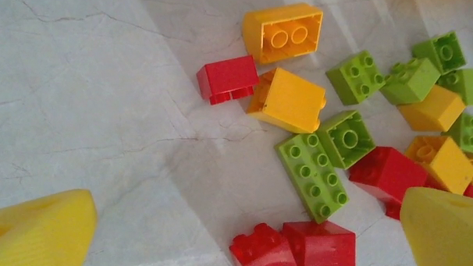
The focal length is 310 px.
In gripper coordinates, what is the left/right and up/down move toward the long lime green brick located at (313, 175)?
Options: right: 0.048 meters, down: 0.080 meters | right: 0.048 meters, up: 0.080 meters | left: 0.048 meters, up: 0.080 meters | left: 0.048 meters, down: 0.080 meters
right: 0.048 meters, down: 0.080 meters
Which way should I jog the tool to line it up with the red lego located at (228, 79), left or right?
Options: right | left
left
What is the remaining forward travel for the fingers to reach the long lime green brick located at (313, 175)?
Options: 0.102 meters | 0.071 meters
0.102 meters
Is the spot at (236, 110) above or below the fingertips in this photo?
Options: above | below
above
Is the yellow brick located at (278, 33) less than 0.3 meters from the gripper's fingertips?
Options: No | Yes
Yes
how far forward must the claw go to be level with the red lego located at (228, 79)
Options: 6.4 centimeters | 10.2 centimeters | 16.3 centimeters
10.2 centimeters
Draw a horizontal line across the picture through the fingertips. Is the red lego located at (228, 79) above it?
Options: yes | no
yes
